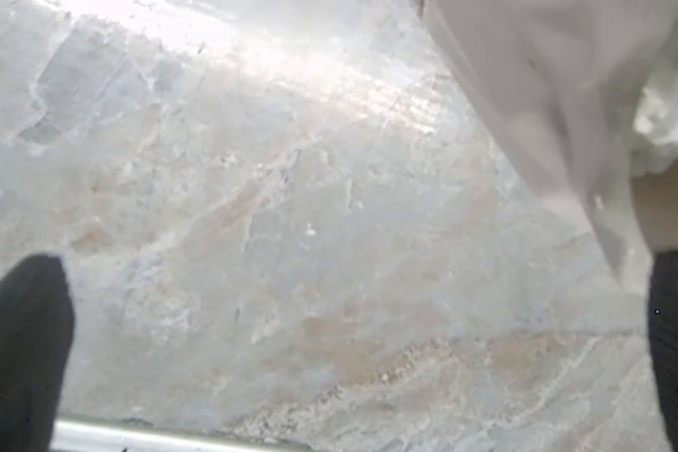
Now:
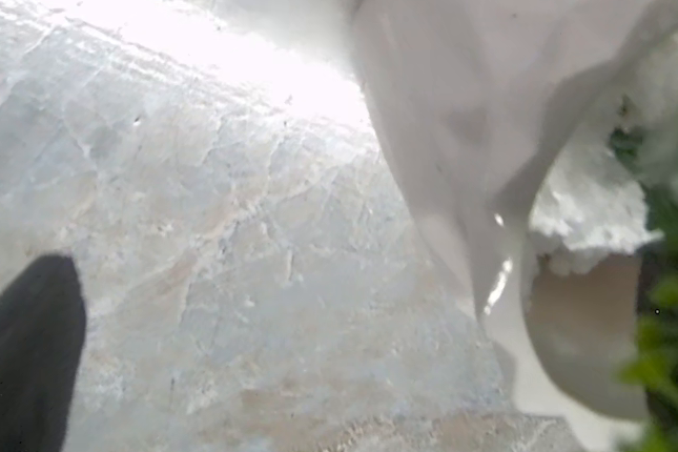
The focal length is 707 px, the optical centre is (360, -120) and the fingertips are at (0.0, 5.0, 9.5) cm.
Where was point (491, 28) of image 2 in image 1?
out of view
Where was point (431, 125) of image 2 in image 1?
[520, 22]
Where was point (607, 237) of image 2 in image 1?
out of view
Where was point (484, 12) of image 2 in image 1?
out of view
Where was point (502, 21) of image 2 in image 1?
out of view
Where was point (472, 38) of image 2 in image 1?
out of view
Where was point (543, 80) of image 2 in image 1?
out of view
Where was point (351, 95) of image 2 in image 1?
[410, 19]
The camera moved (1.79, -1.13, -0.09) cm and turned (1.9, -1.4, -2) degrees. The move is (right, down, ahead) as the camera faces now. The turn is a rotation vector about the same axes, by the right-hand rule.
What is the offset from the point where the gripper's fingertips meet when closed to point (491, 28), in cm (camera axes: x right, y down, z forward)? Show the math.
In image 1: out of view, so can't triangulate
Depth ≈ 11.5 cm
Right of the camera = (x − centre x) × depth / focal length = (491 − 360) × 11.5 / 707 = 2.1 cm
Down from the camera = (y − centre y) × depth / focal length = (28 − (-120)) × 11.5 / 707 = 2.4 cm
From the fingertips = (right, down, depth) − fingertips = (2.1, 2.4, 11.5) − (0.0, 5.0, 9.5) = (2.1, -2.6, 2.0) cm
Would the fingertips close on that exact spot? no
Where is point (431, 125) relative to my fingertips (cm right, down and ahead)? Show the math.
In image 1: (520, 22)
Lens distortion: small
With the camera's turn undone = (520, 22) rotated by (-1.9, 1.4, 2) degrees = (534, 53)
Disparity in x = 534 − 431 = 103 px
Pixels from centre = 534 − 360 = 174 px
Depth = (focal length × move right − pixels from centre × move ahead) / disparity = (707 × 1.79 − 174 × (-0.09)) / 103 = (1265.53 − (-15.66)) / 103 = 1281.19 / 103 = 12.4 cm
Right of the camera ≈ 1.3 cm
Down from the camera ≈ 4.0 cm
From the fingertips = (right, down, depth) − fingertips = (1.3, 4.0, 12.4) − (0.0, 5.0, 9.5) = (1.3, -1.0, 2.9) cm
Would the fingertips close on that exact spot? no
